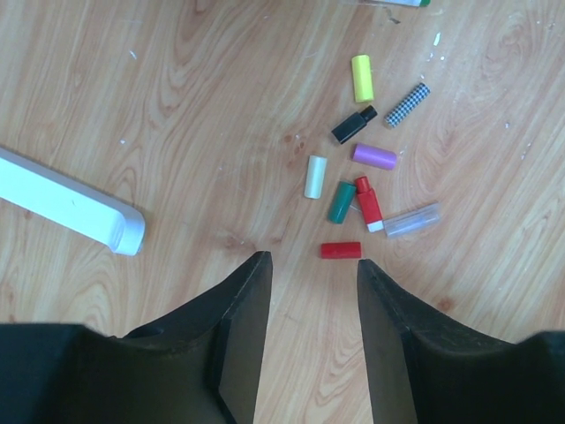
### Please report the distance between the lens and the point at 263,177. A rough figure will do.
Roughly 0.29 metres from the viewpoint.

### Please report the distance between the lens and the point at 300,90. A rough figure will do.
Roughly 0.28 metres from the viewpoint.

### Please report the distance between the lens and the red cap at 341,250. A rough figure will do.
Roughly 0.28 metres from the viewpoint.

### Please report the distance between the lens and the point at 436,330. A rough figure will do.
Roughly 0.08 metres from the viewpoint.

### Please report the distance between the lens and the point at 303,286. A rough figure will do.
Roughly 0.30 metres from the viewpoint.

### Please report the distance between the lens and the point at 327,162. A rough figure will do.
Roughly 0.28 metres from the viewpoint.

